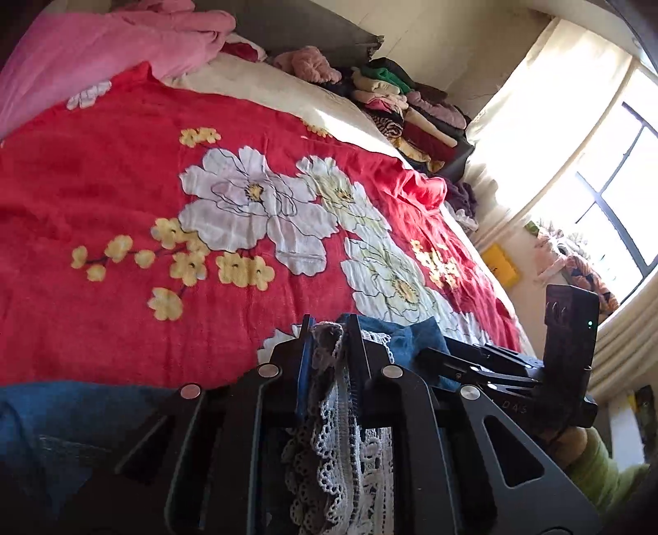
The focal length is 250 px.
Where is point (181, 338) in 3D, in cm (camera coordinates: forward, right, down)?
(12.5, -8.5, 4.4)

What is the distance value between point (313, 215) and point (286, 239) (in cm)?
5.8

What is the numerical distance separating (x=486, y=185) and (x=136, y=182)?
2047 millimetres

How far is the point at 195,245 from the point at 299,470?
15.7 centimetres

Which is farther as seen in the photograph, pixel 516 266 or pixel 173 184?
pixel 516 266

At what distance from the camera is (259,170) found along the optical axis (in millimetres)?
263

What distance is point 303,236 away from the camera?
0.232 meters

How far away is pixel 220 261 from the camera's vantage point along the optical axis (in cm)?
16.9

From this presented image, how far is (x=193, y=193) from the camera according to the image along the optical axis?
0.191m

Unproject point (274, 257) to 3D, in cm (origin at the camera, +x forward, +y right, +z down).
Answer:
(19.8, -4.3, -0.4)

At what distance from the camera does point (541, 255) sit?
121.7 cm

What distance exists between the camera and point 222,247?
178mm

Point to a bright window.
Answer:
(617, 185)

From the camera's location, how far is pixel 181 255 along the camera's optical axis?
0.155 m

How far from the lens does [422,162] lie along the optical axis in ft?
5.453

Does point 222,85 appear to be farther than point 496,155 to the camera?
No

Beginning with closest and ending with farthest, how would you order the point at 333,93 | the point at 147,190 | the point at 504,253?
the point at 147,190 → the point at 333,93 → the point at 504,253

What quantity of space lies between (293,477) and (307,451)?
0.067ft
